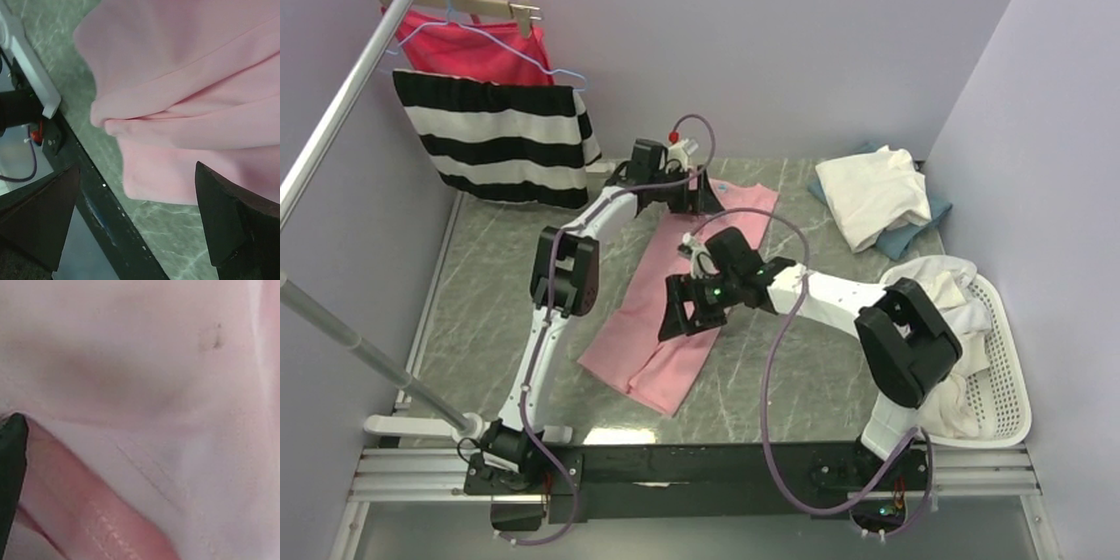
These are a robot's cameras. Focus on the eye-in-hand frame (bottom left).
> Q: distance between the pink t-shirt at <120, 294> and the spot at pixel <142, 345> (millimetres)? A rough figure will do.
17
> Where along the depth axis is the pink t-shirt at <120, 294>, counting from the camera (millimetres)? A rough figure will do.
165
> From where this photo was taken, how far away is the spot at pixel <44, 296> (millimetres)? A rough figure will do.
151
